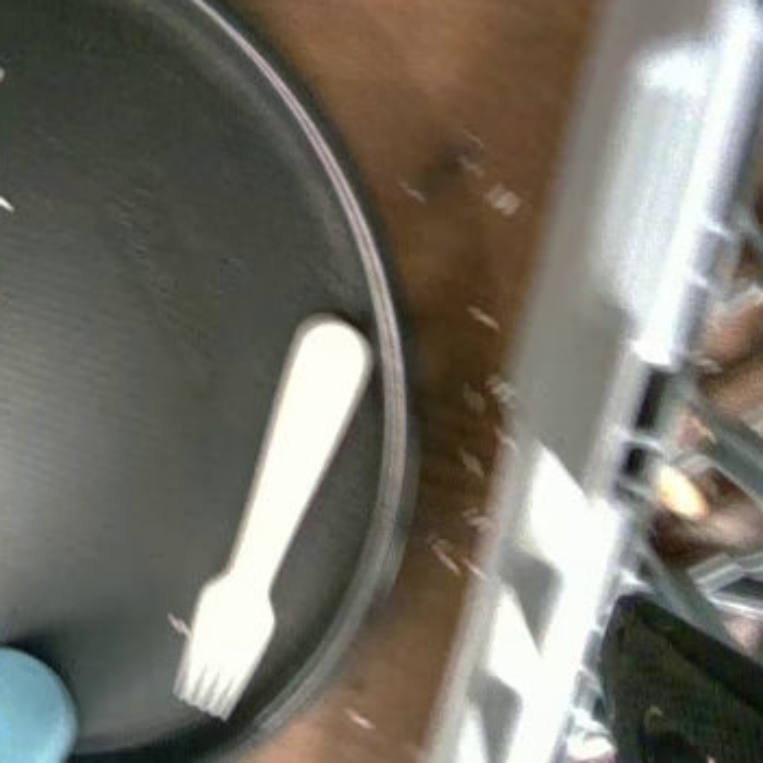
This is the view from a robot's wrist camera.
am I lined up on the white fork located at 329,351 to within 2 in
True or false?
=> true
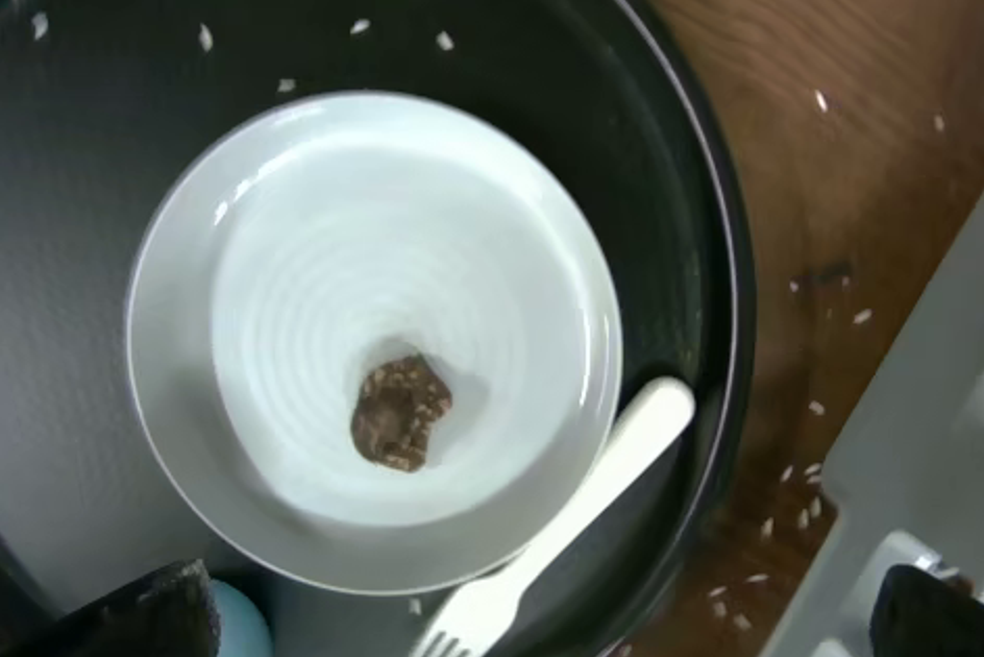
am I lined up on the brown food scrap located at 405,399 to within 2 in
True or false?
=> false
